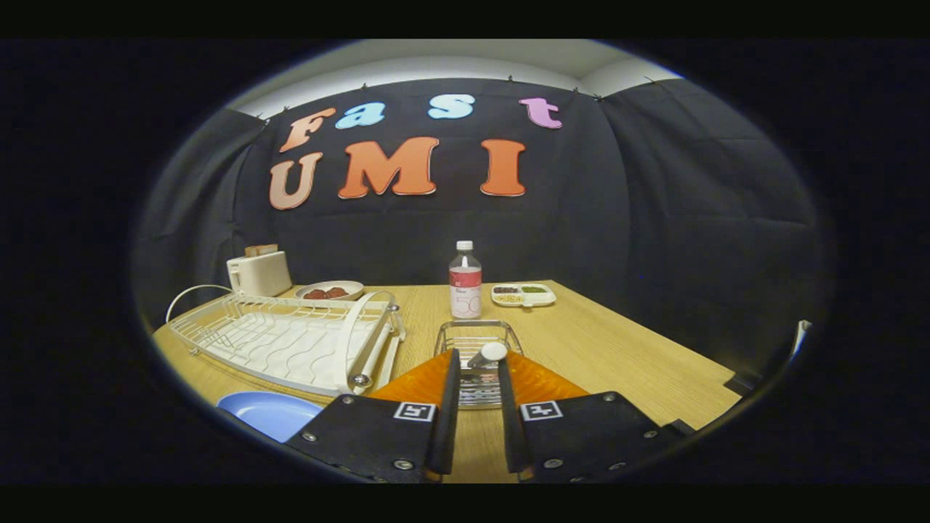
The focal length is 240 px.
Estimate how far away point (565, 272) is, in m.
0.825
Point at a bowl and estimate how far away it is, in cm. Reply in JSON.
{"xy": [330, 290], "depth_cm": 57.5}
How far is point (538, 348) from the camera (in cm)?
35.7
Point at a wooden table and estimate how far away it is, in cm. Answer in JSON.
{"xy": [617, 349], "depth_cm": 32.6}
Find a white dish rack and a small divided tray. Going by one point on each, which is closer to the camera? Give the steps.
White dish rack: at (287, 338), depth ≈ 31.0 cm
Small divided tray: at (523, 294), depth ≈ 61.6 cm
Compare the depths: 31.0 < 61.6
Answer: white dish rack
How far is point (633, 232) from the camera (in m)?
0.793
